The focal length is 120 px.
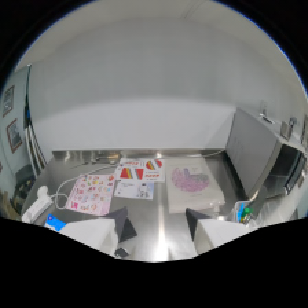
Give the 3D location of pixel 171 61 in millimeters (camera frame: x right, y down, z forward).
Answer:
(70, -384, 375)

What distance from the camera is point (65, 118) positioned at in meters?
0.526

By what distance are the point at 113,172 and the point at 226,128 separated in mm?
615

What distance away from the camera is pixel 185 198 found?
412 mm

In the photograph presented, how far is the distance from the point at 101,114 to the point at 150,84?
10.87 inches

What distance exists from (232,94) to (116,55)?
0.563 metres

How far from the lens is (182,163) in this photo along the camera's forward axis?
583 millimetres

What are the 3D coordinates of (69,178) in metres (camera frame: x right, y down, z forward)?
(-0.437, 0.120, 0.499)

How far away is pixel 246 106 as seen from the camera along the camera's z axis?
45.4 centimetres

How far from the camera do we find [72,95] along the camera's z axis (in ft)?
1.478

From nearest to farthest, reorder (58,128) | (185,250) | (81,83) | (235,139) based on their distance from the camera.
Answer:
(185,250)
(81,83)
(235,139)
(58,128)

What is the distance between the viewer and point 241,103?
45.1 cm

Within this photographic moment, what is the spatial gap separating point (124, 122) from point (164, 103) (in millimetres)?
208

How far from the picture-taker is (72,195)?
412 millimetres

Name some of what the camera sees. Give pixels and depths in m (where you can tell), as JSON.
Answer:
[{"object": "white cable", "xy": [60, 186]}, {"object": "grey box", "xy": [253, 151], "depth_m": 0.344}, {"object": "pink sheet", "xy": [92, 193], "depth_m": 0.434}, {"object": "plain white wall", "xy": [151, 96], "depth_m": 0.477}]

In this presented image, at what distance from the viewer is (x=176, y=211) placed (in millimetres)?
375

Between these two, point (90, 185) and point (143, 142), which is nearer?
point (90, 185)

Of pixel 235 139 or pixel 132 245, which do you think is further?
pixel 235 139
